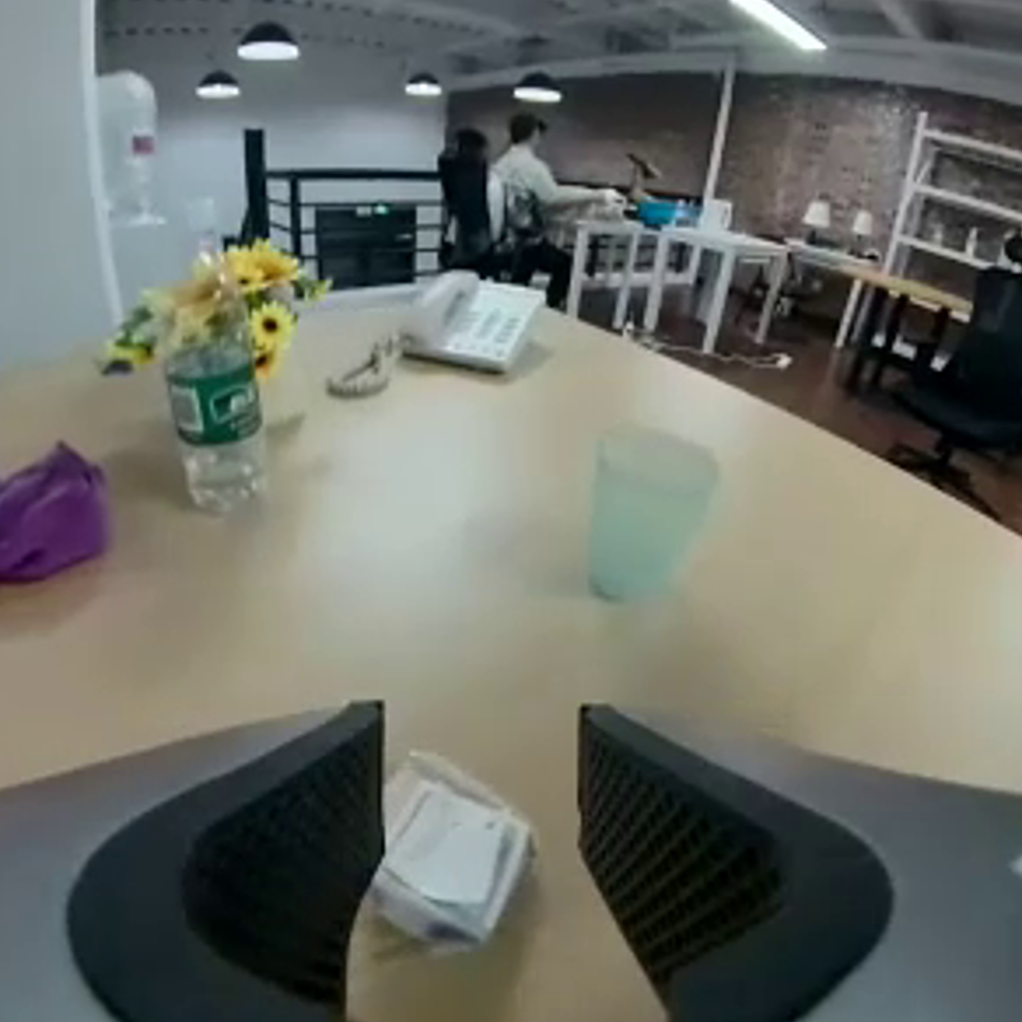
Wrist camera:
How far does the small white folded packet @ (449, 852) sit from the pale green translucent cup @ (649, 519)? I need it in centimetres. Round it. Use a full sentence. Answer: The small white folded packet @ (449, 852) lies at a distance from the pale green translucent cup @ (649, 519) of about 20 cm.
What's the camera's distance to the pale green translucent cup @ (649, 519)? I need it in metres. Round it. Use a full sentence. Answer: The distance between the lens and the pale green translucent cup @ (649, 519) is 0.30 m.
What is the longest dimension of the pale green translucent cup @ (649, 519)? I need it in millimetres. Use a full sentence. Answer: Along its longest axis, the pale green translucent cup @ (649, 519) measures 108 mm.
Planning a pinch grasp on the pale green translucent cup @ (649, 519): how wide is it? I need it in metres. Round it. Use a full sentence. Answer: The physical width of the pale green translucent cup @ (649, 519) comes out to 0.07 m.
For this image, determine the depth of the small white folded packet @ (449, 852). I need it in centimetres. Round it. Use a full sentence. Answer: Measured from the camera, the small white folded packet @ (449, 852) is 17 cm away.
